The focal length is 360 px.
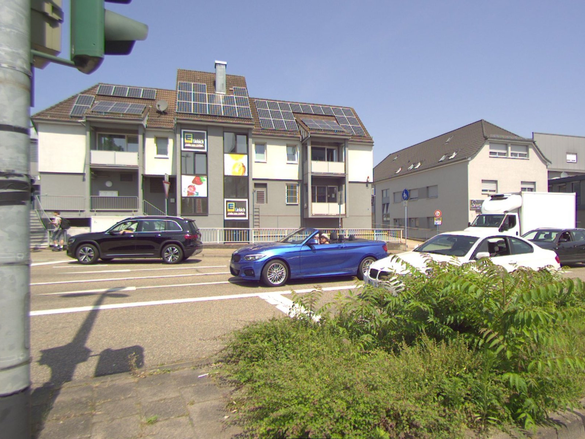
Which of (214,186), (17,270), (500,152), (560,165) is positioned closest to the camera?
(17,270)

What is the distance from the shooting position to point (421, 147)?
44.6m

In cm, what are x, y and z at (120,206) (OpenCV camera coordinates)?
(-1179, -86, 2537)

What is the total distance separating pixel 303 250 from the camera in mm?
8746

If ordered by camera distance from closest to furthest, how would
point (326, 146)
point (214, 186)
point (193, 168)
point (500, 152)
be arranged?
point (214, 186)
point (193, 168)
point (326, 146)
point (500, 152)

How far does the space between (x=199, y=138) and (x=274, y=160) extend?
241 inches

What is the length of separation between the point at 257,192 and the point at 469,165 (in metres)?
20.2

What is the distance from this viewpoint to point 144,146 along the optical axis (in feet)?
84.6

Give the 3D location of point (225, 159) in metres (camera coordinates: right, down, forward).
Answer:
(-4.60, -3.97, 24.99)

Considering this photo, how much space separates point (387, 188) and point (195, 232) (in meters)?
37.1

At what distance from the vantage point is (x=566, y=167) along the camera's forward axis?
4650 cm

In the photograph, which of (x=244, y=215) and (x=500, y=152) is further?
(x=500, y=152)

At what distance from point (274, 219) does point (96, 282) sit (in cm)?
2001

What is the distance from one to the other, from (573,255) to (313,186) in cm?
1889

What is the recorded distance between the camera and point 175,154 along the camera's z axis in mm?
24072

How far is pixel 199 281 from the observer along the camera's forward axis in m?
8.56

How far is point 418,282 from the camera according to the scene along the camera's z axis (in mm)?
4296

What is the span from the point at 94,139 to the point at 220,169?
8.79 meters

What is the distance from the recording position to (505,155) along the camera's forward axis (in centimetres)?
3427

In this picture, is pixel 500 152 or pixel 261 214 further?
pixel 500 152

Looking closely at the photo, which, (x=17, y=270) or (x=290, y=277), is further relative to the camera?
(x=17, y=270)

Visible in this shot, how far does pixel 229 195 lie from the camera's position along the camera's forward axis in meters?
25.0

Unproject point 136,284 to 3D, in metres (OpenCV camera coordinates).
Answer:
(-3.38, 1.36, 7.95)
